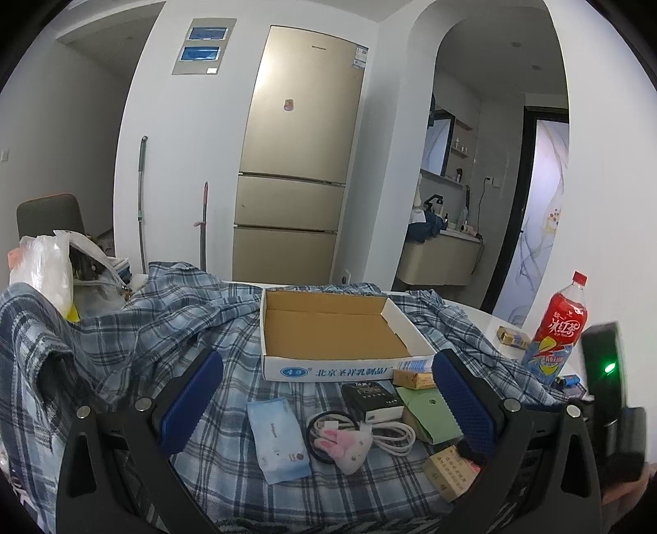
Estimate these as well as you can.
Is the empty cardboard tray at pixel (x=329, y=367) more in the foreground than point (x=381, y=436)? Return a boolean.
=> false
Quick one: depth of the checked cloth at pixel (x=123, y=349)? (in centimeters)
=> About 22.8 cm.
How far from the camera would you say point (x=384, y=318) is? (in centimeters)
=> Close to 48.2 cm.
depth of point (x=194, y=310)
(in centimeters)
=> 35.8 cm from the camera.
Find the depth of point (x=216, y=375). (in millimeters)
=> Close to 96 mm.
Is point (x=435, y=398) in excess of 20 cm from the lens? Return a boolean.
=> true
